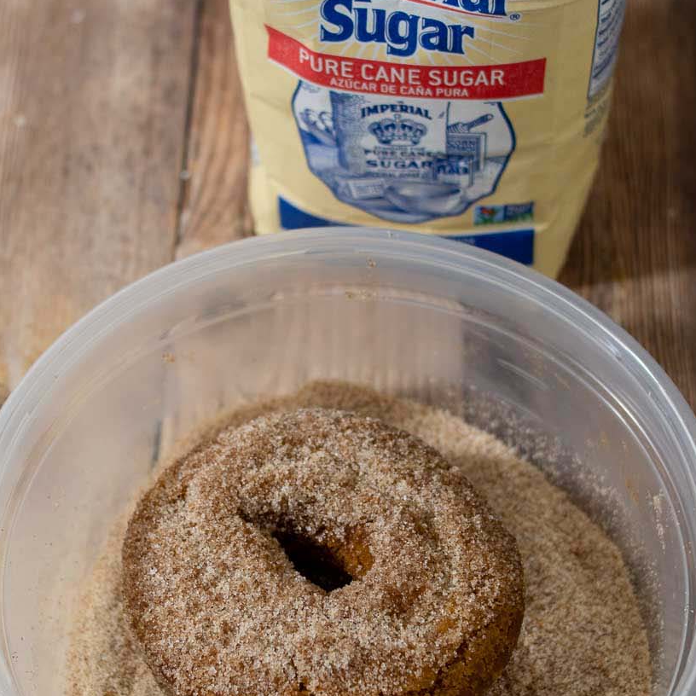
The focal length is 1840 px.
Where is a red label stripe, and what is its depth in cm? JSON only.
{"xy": [408, 74], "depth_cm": 53.0}
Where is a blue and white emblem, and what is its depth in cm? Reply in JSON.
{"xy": [403, 150], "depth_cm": 55.2}
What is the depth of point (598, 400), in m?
0.548
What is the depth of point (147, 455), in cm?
56.8
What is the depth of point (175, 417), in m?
0.576
